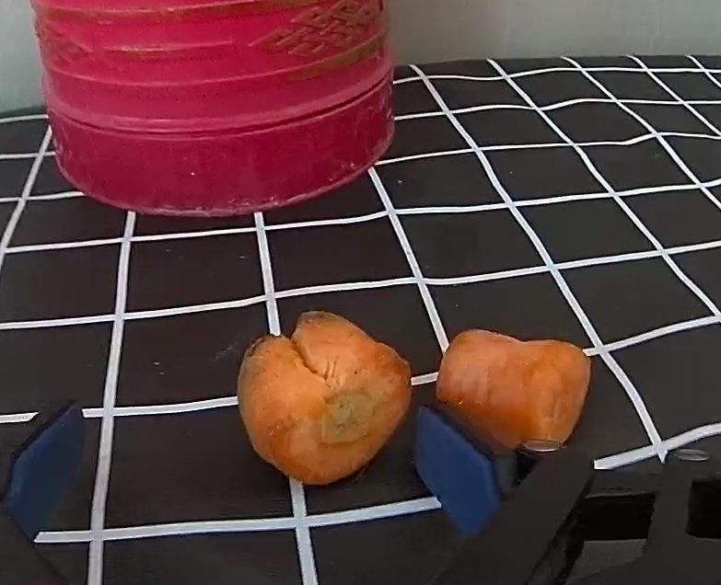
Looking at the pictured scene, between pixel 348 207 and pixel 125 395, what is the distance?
0.351ft

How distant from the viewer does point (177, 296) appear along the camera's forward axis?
8.01 inches

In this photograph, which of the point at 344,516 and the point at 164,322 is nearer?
the point at 344,516

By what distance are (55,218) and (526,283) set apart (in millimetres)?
167

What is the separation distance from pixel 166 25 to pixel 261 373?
0.12 m

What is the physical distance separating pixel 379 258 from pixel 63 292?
102 millimetres

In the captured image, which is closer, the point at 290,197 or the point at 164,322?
the point at 164,322

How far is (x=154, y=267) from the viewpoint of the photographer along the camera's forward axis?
0.21 m

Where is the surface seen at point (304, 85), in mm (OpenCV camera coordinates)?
(-18, -70, 224)

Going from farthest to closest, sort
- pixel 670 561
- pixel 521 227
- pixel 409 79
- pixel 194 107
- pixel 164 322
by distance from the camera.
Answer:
pixel 409 79
pixel 521 227
pixel 194 107
pixel 164 322
pixel 670 561

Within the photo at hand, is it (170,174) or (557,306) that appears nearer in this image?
(557,306)

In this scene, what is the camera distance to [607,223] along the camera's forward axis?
0.24m

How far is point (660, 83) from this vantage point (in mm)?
344

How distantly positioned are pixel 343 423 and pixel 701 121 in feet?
0.88

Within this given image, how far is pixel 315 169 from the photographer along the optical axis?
0.24 meters

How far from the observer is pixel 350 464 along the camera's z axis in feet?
0.48

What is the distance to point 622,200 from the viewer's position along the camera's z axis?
0.822 ft

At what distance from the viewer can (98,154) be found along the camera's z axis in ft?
0.76

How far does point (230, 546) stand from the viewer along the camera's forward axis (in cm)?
14.0

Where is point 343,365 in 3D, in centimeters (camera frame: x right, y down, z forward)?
(-0.3, 1.5, 14.2)

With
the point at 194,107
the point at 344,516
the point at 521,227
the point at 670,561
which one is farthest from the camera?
the point at 521,227

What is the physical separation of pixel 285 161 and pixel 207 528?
134mm

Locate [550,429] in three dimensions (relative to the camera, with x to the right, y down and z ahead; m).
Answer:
(0.042, 0.030, 0.146)
